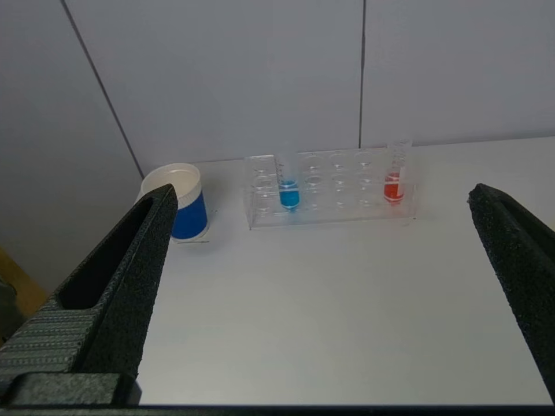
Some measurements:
Q1. Check whether point (x=277, y=365) lies at a greater depth than point (x=7, y=175). Write 1 for yes and 0 for no.
A1. 0

Q2. Check whether point (x=78, y=382) lies at a greater depth than point (x=416, y=350). Write 1 for yes and 0 for no.
A2. 0

Q3. Estimate the distance between the camera and point (x=376, y=219). I need it in millimetres. Tell me briefly.
A3. 529 millimetres or so.

Q4. Is point (x=407, y=20) more distant from the camera than 1000 millimetres? Write 1 for yes and 0 for no.
A4. 0

Q5. 1200 millimetres: is point (x=321, y=214) farther than that from the camera? Write 1 for yes and 0 for no.
A5. 0

Q6. Checking: how far is point (x=376, y=219) from point (x=7, y=175) (millimetres)? Tell me briefly.
A6. Best guess: 708 millimetres.

